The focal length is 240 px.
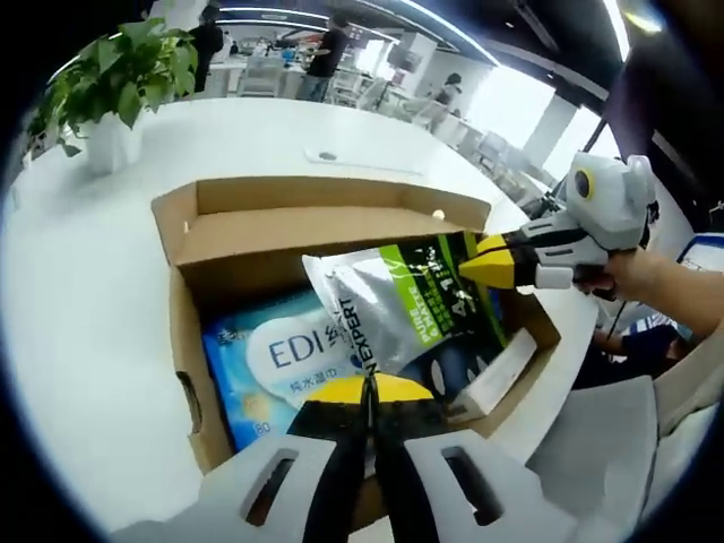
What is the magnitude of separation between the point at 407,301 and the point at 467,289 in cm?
6.7

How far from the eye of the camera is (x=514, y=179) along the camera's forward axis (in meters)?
2.114

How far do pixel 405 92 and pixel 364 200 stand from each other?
12.922 feet

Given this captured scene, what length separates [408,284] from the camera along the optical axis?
0.163 metres

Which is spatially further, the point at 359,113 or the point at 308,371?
the point at 359,113

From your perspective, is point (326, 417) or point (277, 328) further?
point (277, 328)

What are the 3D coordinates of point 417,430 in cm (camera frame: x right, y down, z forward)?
(1.5, 5.0, 6.2)

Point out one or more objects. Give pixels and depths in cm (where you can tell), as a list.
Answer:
- white table (91, 294)
- blue packet (266, 362): 13.7 cm

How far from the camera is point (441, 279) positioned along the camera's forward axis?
0.179 metres

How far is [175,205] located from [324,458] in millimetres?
177

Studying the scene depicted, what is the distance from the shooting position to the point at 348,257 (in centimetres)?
15.3

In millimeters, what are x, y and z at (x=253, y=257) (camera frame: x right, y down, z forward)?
(-70, -7, 131)

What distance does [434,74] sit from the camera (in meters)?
4.121

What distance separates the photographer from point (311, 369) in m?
0.145

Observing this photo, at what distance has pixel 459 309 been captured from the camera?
176 mm

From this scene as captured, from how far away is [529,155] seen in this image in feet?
11.742

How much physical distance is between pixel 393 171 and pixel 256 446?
532 millimetres

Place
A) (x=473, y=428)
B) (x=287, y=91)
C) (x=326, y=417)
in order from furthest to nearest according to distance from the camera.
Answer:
(x=287, y=91) → (x=473, y=428) → (x=326, y=417)
